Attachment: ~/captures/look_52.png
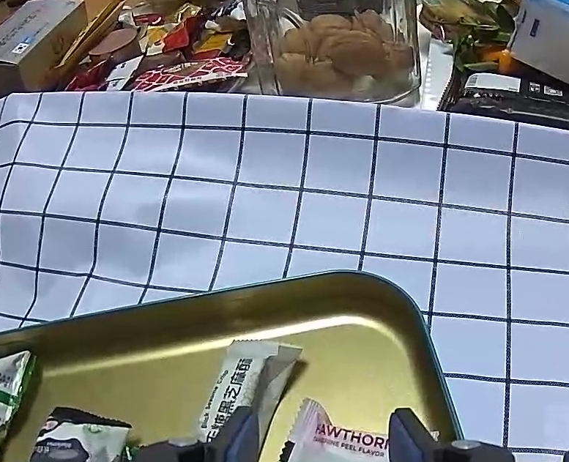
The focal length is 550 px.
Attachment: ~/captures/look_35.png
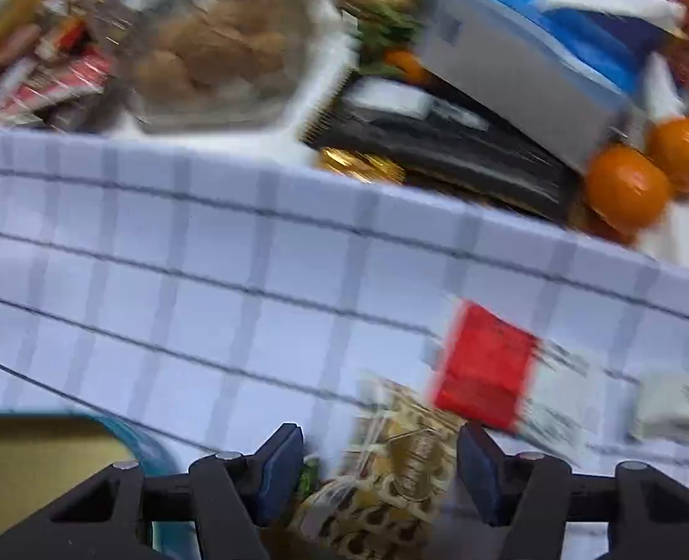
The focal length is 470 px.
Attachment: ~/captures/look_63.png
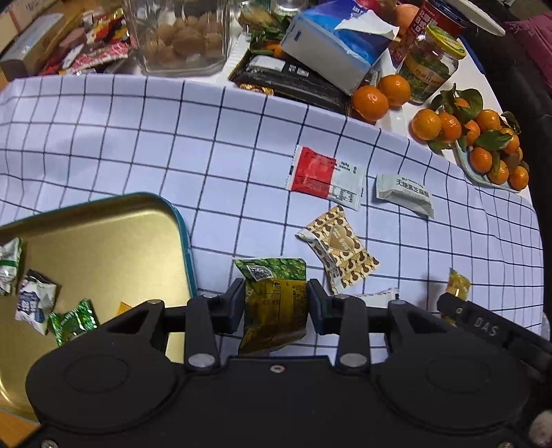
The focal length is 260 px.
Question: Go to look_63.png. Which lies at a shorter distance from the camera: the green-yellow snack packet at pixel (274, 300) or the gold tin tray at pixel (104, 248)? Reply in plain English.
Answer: Looking at the green-yellow snack packet at pixel (274, 300) and the gold tin tray at pixel (104, 248), the camera sits closer to the green-yellow snack packet.

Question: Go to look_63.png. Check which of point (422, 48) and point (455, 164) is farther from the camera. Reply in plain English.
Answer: Of point (422, 48) and point (455, 164), the more remote from the camera is point (455, 164).

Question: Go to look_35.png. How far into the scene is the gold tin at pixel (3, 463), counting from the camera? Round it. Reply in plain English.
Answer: The depth at the gold tin at pixel (3, 463) is 18 centimeters.

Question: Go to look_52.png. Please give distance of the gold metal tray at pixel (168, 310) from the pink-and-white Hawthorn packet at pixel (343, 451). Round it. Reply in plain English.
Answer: Taking depth into account, the gold metal tray at pixel (168, 310) and the pink-and-white Hawthorn packet at pixel (343, 451) are 11 centimeters apart.

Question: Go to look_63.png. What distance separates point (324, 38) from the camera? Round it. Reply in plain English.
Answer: The depth of point (324, 38) is 21 centimeters.

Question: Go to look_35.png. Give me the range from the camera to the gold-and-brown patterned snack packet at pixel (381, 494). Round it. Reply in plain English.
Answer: From where the picture was taken, the gold-and-brown patterned snack packet at pixel (381, 494) is about 14 centimeters away.

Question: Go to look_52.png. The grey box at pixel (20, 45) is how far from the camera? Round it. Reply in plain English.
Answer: From the lens, the grey box at pixel (20, 45) is about 43 centimeters away.

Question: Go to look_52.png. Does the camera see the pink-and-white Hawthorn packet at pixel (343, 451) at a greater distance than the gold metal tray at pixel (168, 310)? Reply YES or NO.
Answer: NO.

